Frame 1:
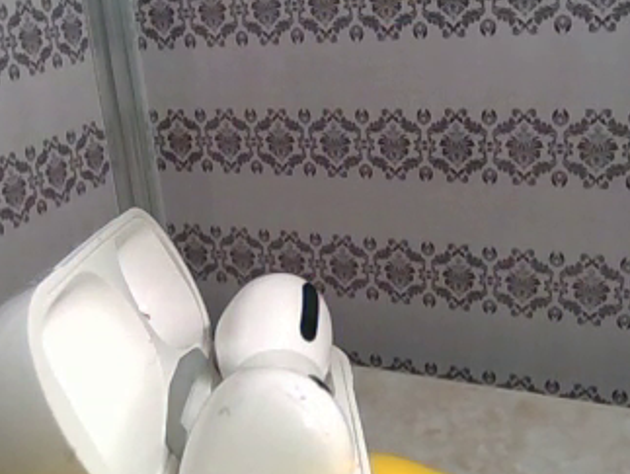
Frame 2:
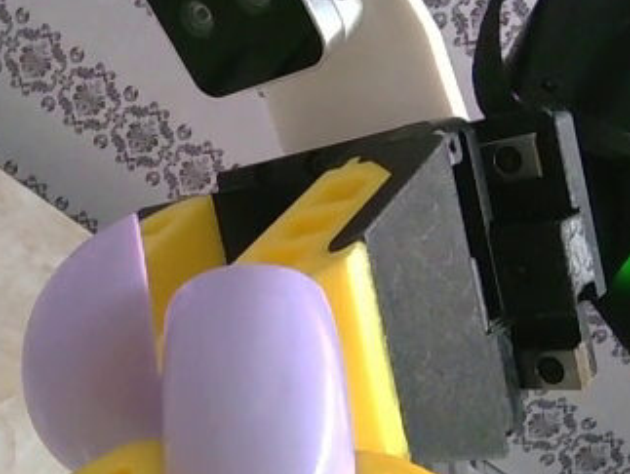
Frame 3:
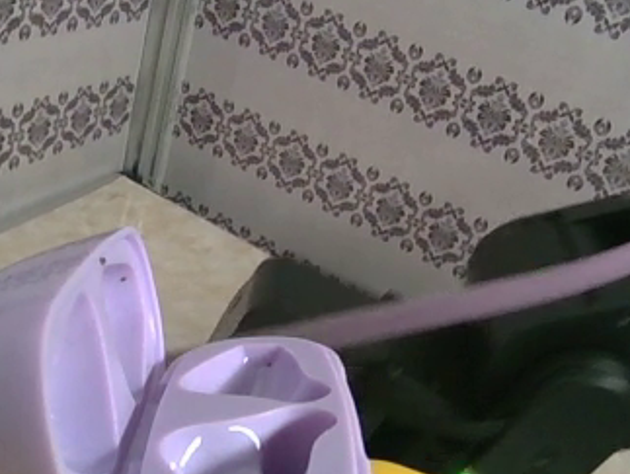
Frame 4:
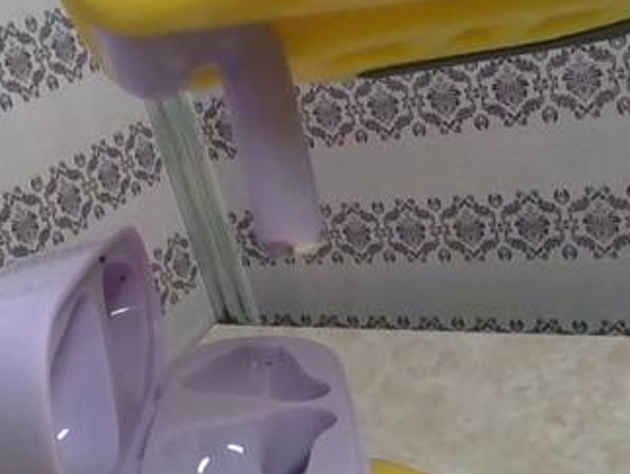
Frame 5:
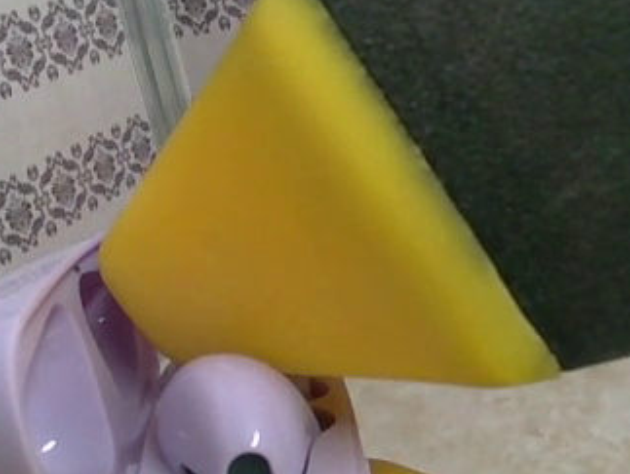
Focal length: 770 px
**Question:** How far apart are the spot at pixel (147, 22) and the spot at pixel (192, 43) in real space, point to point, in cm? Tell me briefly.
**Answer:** 5.1 centimetres or so.

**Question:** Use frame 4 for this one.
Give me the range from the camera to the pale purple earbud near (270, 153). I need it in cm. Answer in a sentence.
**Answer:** It's roughly 6.4 centimetres from the lens.

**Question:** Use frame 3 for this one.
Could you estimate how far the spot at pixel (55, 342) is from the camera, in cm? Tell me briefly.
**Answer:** 6.2 centimetres.

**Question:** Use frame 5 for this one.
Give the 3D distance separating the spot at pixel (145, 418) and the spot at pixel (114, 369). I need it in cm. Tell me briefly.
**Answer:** Around 0.6 centimetres, point to point.

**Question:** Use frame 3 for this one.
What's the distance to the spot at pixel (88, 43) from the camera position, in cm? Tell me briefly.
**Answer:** Close to 74.3 centimetres.

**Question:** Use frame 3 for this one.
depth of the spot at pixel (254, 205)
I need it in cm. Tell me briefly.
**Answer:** 86.5 centimetres from the camera.

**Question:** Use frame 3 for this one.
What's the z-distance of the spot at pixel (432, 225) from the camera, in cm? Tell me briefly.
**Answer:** Around 77.4 centimetres.

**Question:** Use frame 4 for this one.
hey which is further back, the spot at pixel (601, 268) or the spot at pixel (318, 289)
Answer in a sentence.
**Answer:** The spot at pixel (318, 289) is more distant.

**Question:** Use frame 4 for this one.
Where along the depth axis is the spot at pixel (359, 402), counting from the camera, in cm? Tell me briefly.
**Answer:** Estimated at 65.8 centimetres.

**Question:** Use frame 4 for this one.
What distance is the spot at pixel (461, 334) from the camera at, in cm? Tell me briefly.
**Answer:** About 71.4 centimetres from the camera.

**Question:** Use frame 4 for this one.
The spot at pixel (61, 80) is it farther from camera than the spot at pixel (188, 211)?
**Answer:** nope

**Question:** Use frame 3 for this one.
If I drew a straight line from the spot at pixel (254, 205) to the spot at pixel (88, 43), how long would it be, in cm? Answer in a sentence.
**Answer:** I'd say 25.2 centimetres.

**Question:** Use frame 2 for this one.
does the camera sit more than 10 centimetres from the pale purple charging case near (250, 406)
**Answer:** nope

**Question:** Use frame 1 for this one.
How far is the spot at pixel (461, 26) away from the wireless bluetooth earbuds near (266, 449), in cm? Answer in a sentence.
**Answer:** My estimate is 64.9 centimetres.

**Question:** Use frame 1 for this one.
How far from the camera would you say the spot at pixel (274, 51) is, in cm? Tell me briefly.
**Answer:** Estimated at 74.3 centimetres.

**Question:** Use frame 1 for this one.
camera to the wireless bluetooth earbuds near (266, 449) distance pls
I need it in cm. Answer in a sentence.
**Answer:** The wireless bluetooth earbuds near (266, 449) sit about 6.2 centimetres away.

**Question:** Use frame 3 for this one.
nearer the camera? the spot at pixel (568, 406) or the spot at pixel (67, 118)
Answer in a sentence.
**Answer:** The spot at pixel (568, 406) is closest.

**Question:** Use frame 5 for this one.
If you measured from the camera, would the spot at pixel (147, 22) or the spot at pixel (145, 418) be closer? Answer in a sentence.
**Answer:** The spot at pixel (145, 418) is nearer.

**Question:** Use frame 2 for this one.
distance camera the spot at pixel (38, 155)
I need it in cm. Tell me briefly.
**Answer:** 70.9 centimetres.

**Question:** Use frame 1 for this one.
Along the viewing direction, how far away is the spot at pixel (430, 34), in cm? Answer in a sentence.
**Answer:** The depth is 67.9 centimetres.

